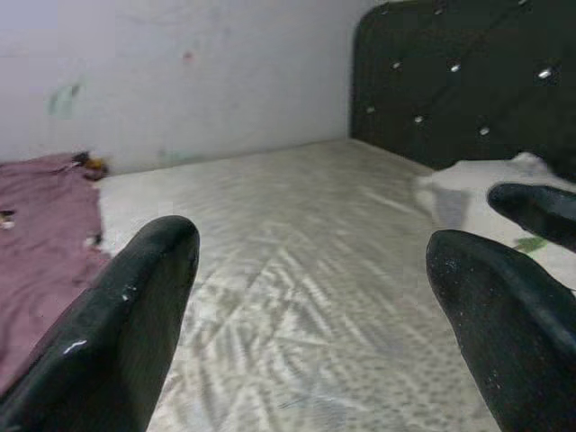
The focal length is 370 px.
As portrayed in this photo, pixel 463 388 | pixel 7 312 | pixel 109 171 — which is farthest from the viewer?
pixel 109 171

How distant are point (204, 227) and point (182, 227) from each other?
884 millimetres

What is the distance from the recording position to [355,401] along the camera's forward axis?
1.637 feet

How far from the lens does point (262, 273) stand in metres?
0.770

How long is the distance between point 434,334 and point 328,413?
0.233m

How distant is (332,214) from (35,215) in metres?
0.794

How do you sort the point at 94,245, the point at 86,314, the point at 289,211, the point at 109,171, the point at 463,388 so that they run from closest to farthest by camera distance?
the point at 86,314
the point at 463,388
the point at 94,245
the point at 289,211
the point at 109,171

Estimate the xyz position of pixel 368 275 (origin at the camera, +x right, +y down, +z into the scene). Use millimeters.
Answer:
(158, 128, 755)

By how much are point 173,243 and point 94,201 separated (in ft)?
3.747

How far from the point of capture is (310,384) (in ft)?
1.722

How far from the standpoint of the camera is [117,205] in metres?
1.073

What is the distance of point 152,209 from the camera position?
105.2 centimetres

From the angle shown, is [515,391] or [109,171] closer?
[515,391]

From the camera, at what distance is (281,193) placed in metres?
1.144

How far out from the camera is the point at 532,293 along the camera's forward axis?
6.4 centimetres

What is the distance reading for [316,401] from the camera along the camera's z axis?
500mm

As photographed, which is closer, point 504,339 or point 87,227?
point 504,339

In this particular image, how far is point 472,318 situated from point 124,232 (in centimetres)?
96.9

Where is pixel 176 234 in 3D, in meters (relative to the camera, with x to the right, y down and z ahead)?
(-0.028, 0.005, 0.088)

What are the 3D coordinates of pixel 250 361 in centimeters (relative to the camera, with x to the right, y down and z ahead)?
(-6.4, 22.8, 56.3)

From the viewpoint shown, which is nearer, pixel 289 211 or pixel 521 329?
pixel 521 329

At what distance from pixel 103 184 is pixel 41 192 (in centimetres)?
18.8

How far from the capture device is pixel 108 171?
131.2 cm
